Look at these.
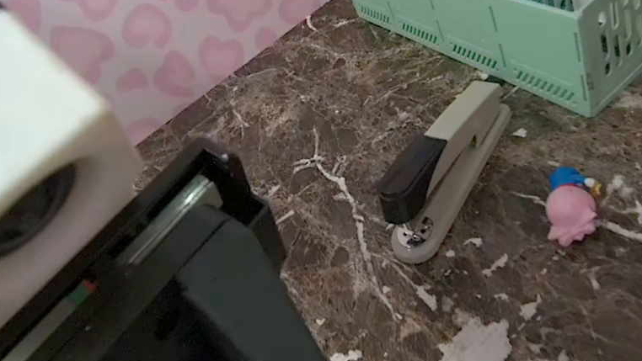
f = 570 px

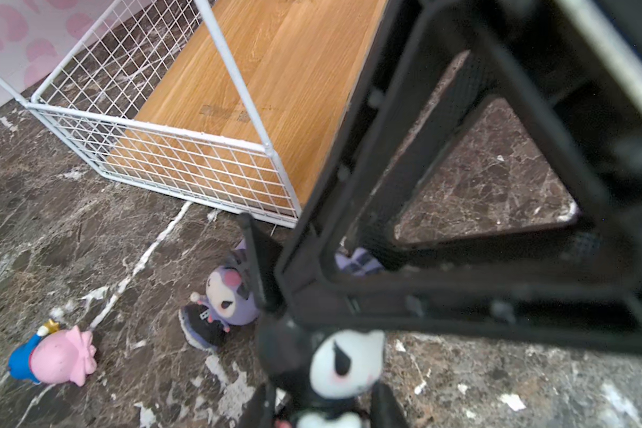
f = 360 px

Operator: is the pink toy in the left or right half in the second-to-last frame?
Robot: right
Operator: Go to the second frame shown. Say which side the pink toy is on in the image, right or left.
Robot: left
